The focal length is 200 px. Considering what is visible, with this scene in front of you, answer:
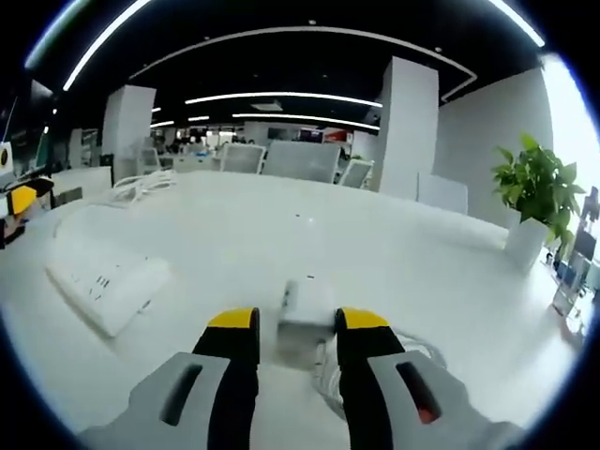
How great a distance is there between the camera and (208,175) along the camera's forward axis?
84.6 cm

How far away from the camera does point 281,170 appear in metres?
1.191

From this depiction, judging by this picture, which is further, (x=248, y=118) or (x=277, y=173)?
(x=248, y=118)

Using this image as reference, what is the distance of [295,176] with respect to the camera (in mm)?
1165

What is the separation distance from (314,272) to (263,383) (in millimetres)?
147

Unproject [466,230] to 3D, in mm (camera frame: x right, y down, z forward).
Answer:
(633, 23, 551)

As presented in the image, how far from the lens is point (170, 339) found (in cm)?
10.6

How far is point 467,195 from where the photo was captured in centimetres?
98.0

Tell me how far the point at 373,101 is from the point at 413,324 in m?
4.390

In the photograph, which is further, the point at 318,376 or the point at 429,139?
the point at 429,139

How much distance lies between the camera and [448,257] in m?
0.306

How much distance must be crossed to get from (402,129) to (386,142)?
0.989ft

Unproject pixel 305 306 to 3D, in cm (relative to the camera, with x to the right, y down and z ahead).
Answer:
(0.4, 5.1, 11.5)

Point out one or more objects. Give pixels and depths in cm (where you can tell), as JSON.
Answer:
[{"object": "potted plant", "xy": [539, 191]}, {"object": "white charger block", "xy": [306, 314], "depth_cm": 10.9}]

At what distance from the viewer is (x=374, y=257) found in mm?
283

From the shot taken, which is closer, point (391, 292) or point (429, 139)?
point (391, 292)

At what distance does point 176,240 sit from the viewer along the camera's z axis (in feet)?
0.815

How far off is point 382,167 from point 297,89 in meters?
2.688
